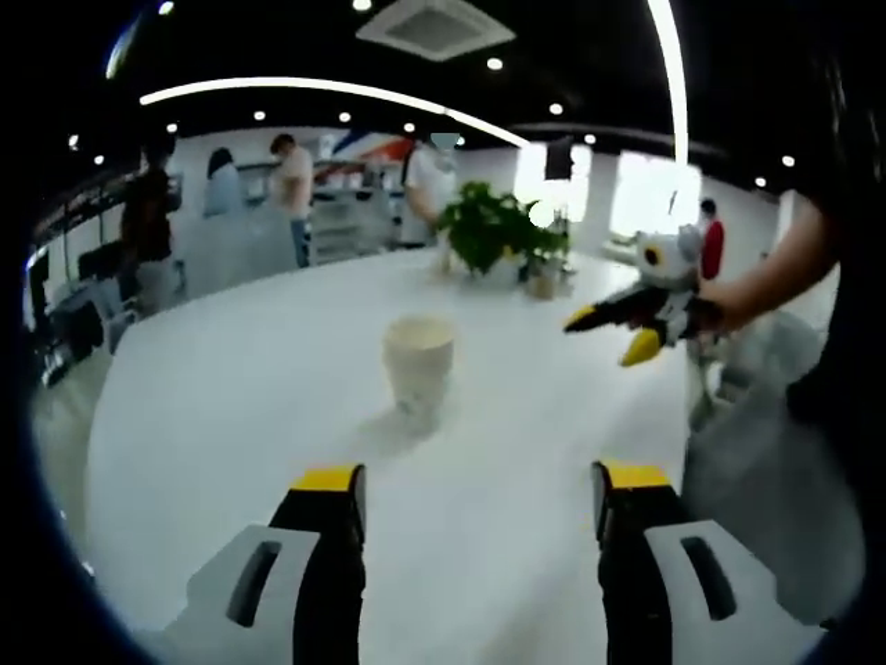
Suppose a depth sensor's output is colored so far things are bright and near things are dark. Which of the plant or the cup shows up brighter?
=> the plant
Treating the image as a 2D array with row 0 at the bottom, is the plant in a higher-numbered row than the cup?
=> yes
